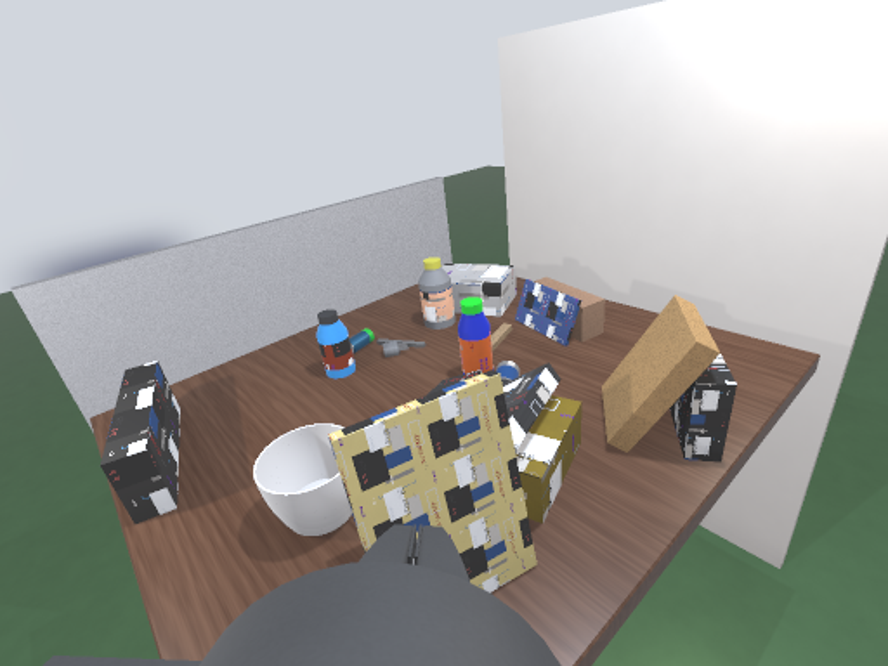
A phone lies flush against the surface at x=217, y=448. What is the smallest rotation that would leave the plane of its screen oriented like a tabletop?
0 degrees.
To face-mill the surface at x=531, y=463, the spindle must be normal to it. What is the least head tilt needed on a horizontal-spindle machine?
89 degrees.
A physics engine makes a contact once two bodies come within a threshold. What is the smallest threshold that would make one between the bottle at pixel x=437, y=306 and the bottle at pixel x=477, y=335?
156 millimetres.
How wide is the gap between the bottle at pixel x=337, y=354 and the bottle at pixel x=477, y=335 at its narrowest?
180 millimetres.
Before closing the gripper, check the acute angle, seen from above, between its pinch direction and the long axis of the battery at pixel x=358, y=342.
57 degrees.
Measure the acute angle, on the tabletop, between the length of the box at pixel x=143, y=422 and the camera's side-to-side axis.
63 degrees.
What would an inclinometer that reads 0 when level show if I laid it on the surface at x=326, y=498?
84 degrees.
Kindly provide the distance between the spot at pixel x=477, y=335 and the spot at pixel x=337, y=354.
227 millimetres.
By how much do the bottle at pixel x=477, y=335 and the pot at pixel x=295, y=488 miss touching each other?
220 millimetres.
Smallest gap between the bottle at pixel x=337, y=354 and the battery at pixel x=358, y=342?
24 millimetres.
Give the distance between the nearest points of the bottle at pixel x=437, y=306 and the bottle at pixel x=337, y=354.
161 millimetres.
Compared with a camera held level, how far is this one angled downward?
27 degrees.
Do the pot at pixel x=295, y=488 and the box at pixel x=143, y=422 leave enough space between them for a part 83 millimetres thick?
Yes.
